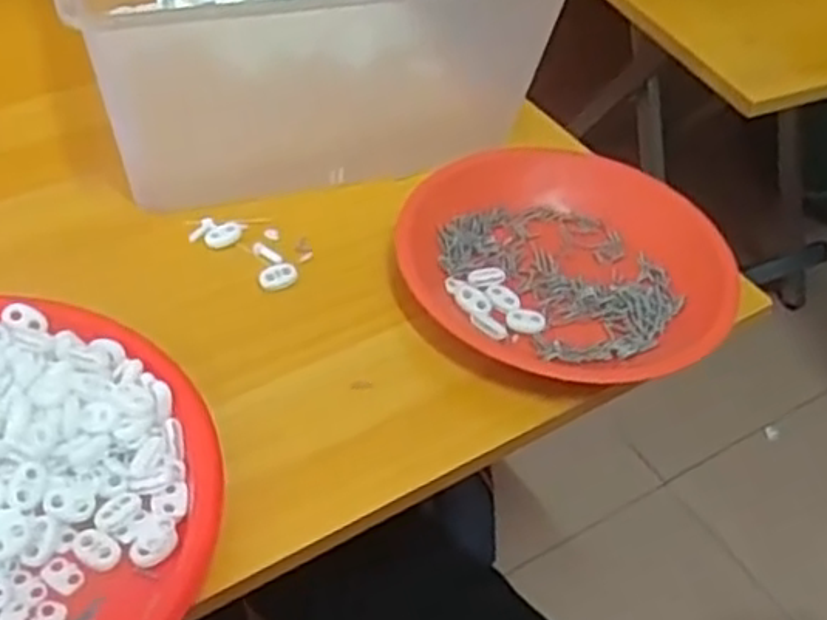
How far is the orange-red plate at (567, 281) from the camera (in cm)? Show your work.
Edge pixels: (394, 232), (740, 290)
Real size ≈ 21.2 cm
Size in pixels = √((740 − 394)² + (290 − 232)²) = 351 px
Focal length ≈ 940 px
Distance = focal length × real size / size in pixels = 940 × 21.2 / 351 = 56.8 cm
